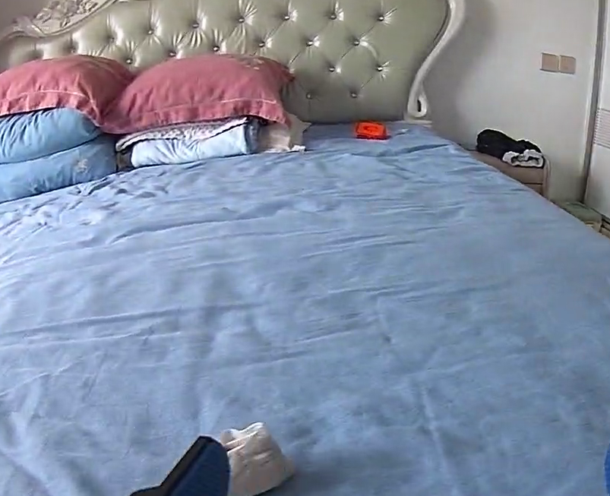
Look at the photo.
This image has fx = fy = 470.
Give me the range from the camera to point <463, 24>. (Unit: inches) Roughly 72.5 inches.
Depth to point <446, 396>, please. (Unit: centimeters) Roughly 34.9 centimeters.
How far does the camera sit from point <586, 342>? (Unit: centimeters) 39.7 centimeters from the camera.
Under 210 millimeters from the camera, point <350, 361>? No
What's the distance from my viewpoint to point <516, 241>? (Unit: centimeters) Around 65.9 centimeters.
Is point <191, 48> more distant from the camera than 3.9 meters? No
